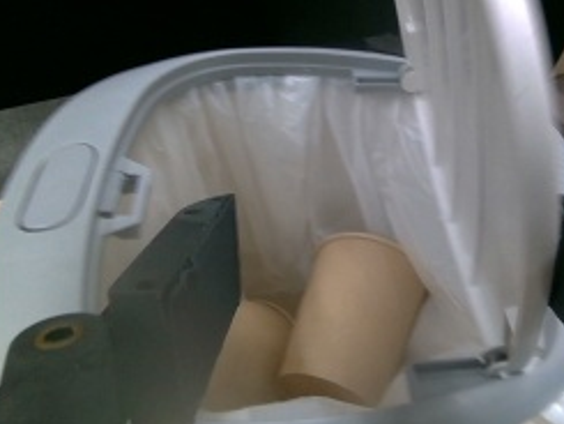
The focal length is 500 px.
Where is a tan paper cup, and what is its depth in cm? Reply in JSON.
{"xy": [364, 296], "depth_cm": 26.4}
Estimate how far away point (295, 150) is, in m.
0.27
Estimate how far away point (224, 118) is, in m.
0.26
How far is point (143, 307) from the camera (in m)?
0.07
